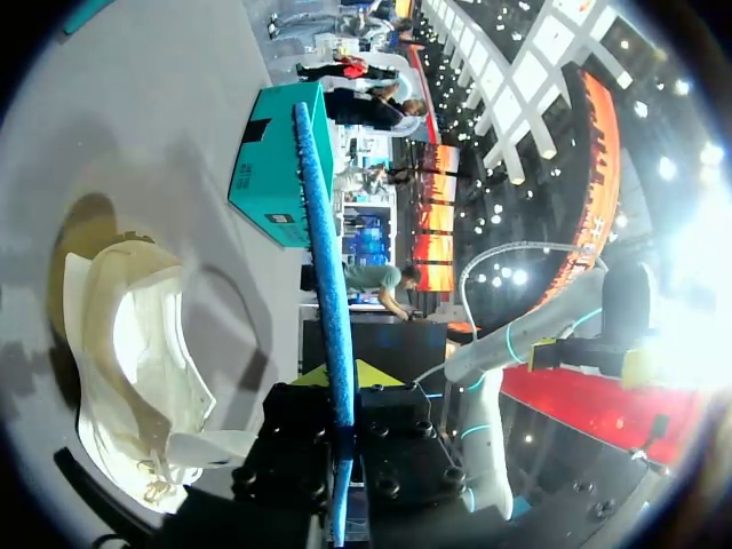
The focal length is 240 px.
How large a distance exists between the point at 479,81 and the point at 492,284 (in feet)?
19.422

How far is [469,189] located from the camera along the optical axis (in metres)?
6.989

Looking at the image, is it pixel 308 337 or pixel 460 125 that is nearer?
pixel 308 337

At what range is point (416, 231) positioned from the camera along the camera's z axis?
7.116m

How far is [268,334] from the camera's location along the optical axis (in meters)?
0.601

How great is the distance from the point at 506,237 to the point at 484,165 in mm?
2323

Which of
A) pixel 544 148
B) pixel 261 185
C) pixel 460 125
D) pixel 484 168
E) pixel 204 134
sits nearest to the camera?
pixel 204 134

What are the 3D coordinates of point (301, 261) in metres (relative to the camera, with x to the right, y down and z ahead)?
(-0.229, -0.046, 0.985)

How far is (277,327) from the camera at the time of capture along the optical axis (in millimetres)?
681

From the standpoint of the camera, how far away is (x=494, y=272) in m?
5.785

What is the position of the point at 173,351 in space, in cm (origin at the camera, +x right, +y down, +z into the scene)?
(-15.1, 6.5, 14.9)

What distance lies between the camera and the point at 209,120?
26.8 cm

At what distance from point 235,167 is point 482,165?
25.367 ft

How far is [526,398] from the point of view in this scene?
10.459 ft

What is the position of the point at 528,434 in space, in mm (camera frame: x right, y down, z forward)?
(3975, 3733, 3549)

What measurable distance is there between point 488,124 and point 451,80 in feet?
9.661

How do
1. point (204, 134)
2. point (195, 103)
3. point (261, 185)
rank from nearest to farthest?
1. point (195, 103)
2. point (204, 134)
3. point (261, 185)

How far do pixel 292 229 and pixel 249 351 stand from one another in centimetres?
29.8

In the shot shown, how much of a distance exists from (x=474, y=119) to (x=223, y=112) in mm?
8626

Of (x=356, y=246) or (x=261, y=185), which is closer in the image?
(x=261, y=185)

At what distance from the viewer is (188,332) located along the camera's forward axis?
0.272 m

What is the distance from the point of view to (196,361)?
0.925ft
